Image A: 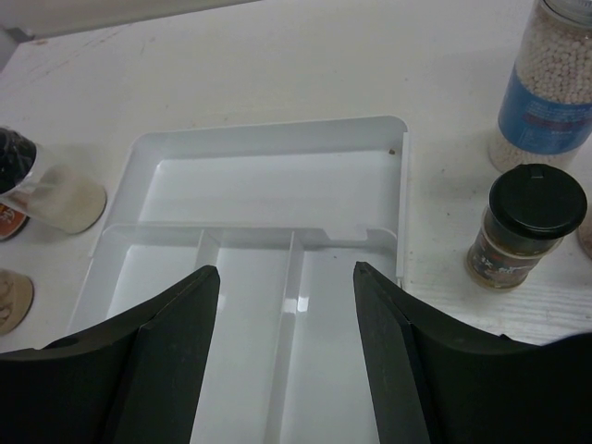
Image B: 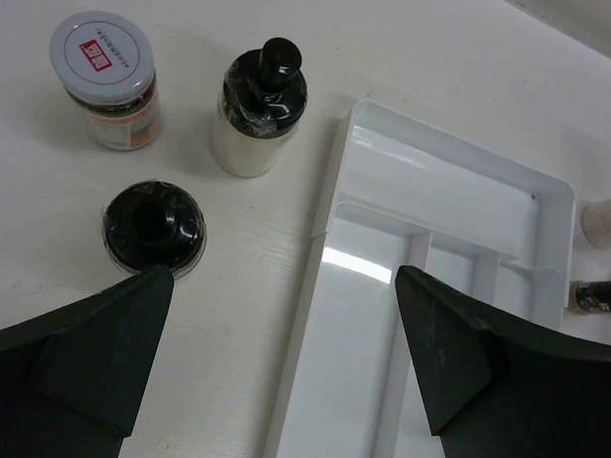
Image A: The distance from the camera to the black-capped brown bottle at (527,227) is 6.7 in.
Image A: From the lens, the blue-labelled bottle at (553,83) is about 7.8 in away.
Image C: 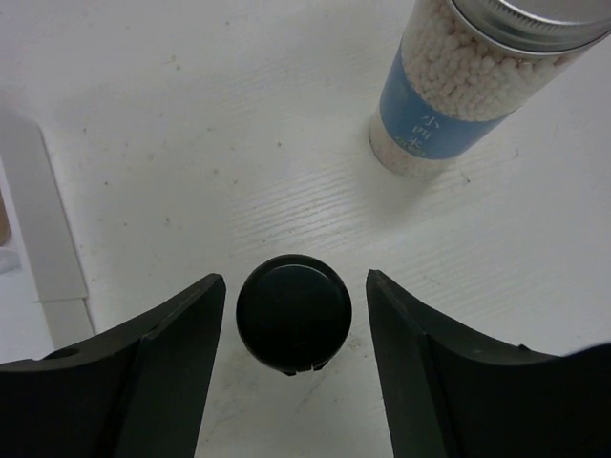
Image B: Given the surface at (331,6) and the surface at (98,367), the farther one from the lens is the surface at (331,6).
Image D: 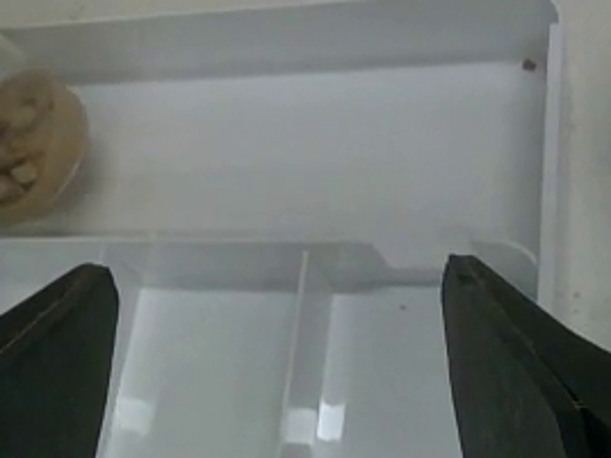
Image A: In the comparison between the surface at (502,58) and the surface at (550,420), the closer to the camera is the surface at (550,420).
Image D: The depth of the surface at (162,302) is 13.9 in.
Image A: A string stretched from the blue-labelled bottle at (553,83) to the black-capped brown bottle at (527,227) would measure 3.6 in.
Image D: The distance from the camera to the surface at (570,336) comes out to 4.2 in.
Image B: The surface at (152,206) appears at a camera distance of 7.8 in.
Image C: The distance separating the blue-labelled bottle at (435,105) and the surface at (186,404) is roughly 5.5 in.
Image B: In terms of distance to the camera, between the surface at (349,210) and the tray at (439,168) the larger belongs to the tray at (439,168).
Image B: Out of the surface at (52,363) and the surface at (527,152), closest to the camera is the surface at (52,363).
